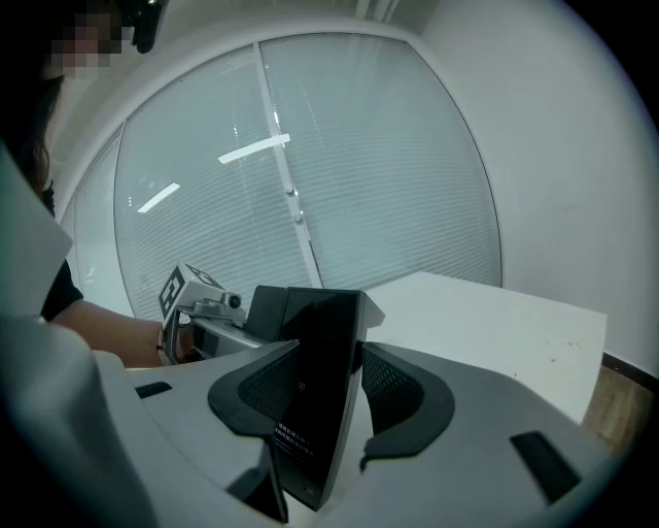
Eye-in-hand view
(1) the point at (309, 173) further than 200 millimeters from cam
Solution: Yes.
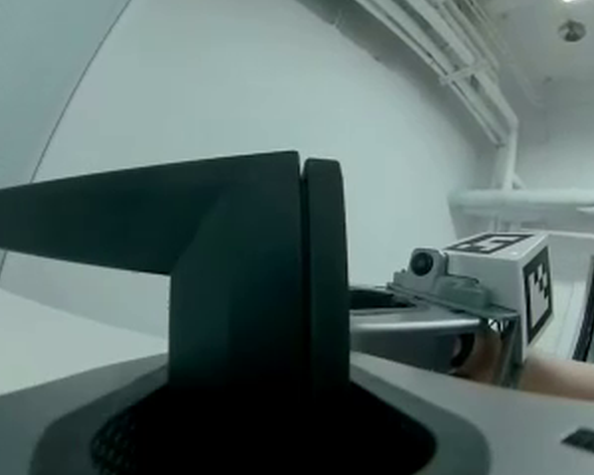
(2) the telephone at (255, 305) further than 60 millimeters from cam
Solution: Yes.
